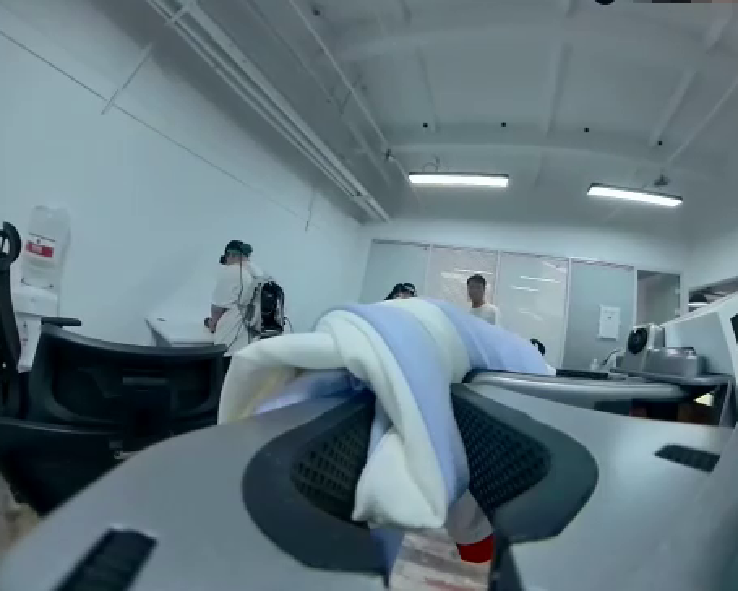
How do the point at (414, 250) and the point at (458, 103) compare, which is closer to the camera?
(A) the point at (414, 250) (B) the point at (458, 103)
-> (B)
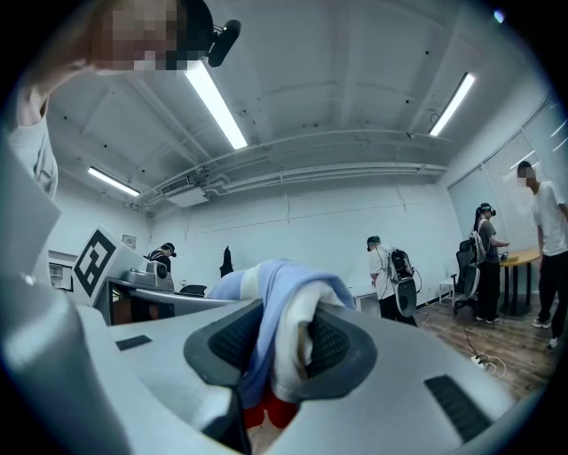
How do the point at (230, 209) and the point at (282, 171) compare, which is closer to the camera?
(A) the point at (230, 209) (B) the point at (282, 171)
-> (B)
